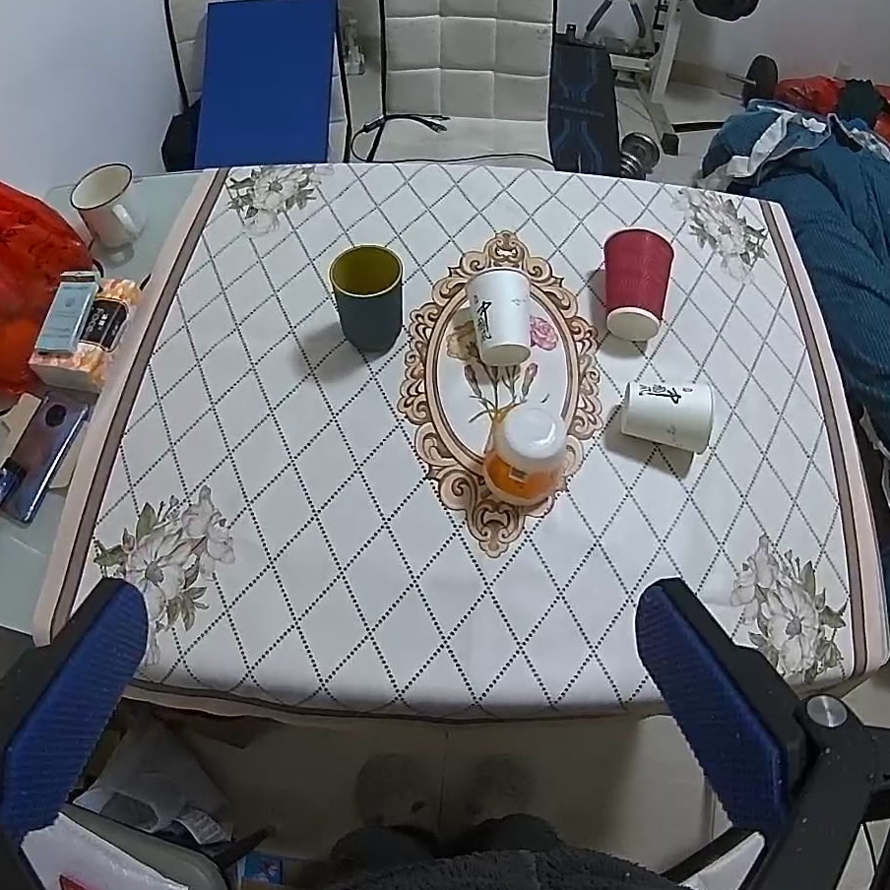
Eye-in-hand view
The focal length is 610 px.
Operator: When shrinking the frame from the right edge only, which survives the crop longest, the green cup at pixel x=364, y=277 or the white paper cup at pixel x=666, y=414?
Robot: the green cup
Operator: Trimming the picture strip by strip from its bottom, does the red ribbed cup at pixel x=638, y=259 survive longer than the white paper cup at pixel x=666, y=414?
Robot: yes
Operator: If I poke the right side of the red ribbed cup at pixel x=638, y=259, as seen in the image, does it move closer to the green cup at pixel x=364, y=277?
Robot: yes
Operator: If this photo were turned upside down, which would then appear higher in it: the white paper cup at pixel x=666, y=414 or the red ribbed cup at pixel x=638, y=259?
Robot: the white paper cup
